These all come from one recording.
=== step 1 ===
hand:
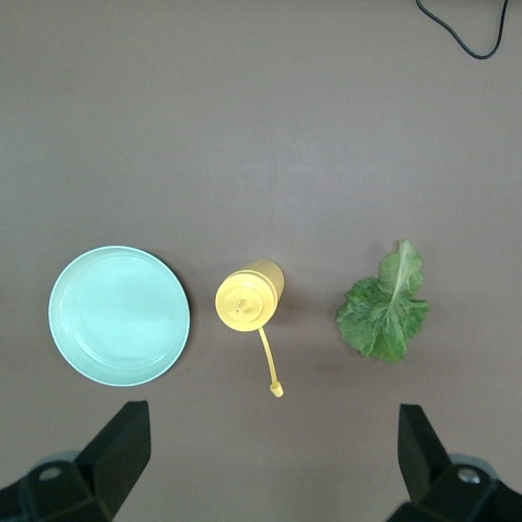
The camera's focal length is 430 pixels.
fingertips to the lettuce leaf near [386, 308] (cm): 43.4
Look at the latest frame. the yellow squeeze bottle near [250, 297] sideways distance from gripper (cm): 4.3 to the left
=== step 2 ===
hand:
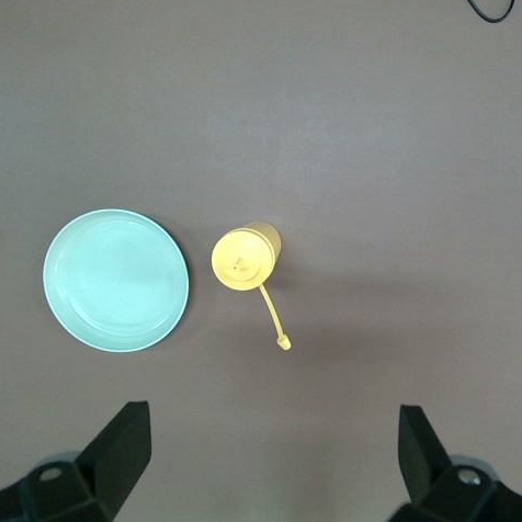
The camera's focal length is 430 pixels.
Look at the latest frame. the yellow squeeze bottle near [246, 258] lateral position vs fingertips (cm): 4.6 to the left
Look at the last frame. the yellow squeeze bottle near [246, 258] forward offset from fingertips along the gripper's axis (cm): 26.4
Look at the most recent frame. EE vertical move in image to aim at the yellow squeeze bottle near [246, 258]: up
